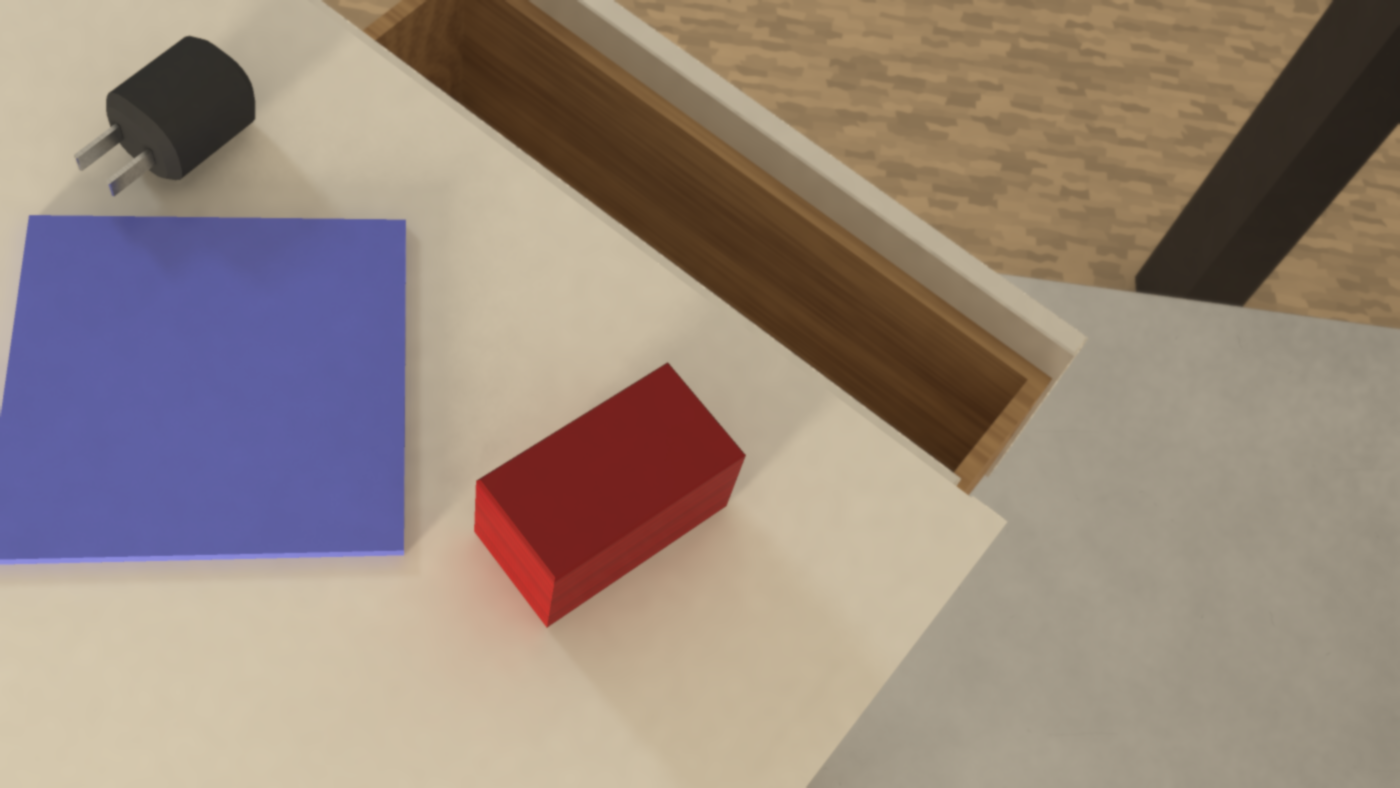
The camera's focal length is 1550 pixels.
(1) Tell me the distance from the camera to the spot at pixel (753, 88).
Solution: ~217.1 centimeters.
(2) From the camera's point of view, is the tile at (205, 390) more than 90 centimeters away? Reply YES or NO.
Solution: NO.
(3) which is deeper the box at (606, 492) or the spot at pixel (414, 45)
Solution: The spot at pixel (414, 45).
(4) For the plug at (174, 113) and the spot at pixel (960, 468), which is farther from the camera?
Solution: The spot at pixel (960, 468).
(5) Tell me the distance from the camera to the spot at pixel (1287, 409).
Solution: ~115.6 centimeters.
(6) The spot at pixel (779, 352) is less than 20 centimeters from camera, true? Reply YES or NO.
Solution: NO.
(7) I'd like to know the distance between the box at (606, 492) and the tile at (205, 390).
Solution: ~11.7 centimeters.
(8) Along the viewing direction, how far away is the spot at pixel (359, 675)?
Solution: ~39.3 centimeters.
